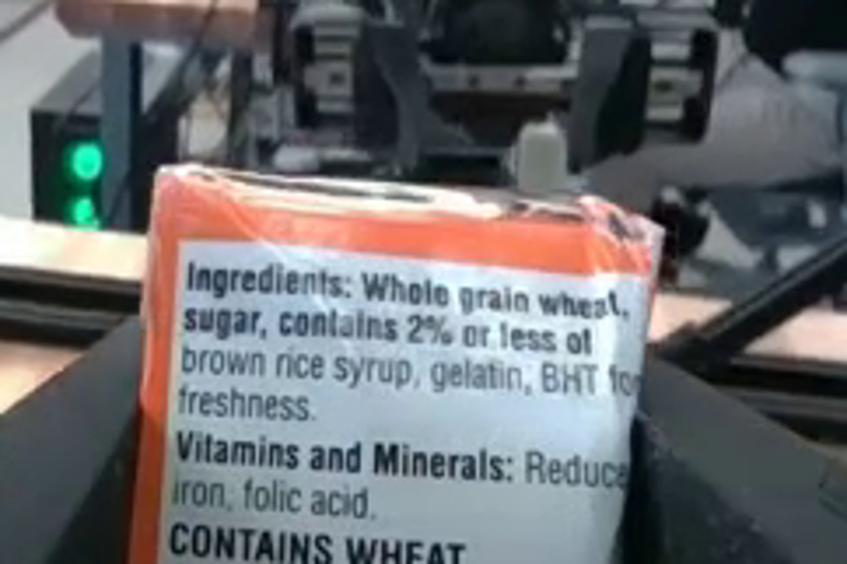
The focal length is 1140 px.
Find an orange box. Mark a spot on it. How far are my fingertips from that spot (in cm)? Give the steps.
Where the fingertips would meet: at (371, 370), depth ≈ 11.0 cm
Orange box: at (393, 331), depth ≈ 8.2 cm
Forward = object depth − fingertip depth = 8.2 − 11.0 = -2.8 cm
Right of the fingertips ≈ -0.1 cm
Down from the fingertips ≈ -0.8 cm
Distance = √(forward² + right² + down²) = √((-2.8)² + (-0.1)² + (-0.8)²) = 2.9 cm
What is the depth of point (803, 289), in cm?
67.4
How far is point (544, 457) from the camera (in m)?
0.081
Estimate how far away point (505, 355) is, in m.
0.082
